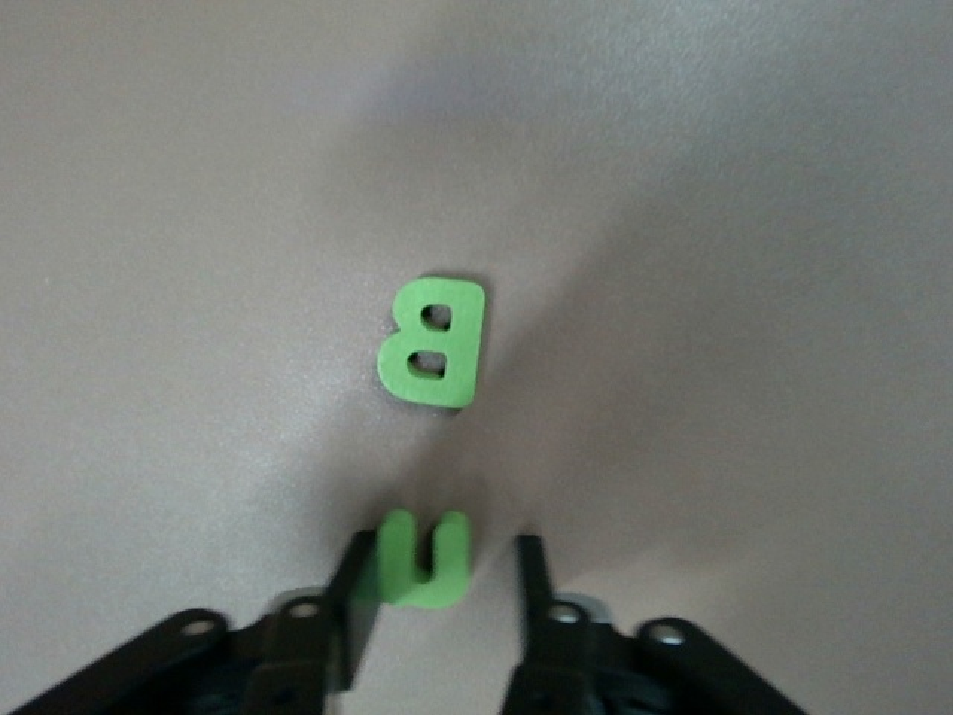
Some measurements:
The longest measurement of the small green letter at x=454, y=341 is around 31 mm.
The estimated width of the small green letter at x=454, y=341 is 21 mm.
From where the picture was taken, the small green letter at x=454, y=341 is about 141 mm away.
